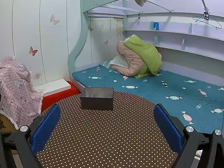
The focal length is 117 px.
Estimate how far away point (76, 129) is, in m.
0.39
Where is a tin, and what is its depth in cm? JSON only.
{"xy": [96, 98], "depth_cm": 48.1}
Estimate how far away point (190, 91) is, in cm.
104.9
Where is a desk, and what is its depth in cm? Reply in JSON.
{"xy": [106, 146], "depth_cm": 31.3}
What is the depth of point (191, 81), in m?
1.26
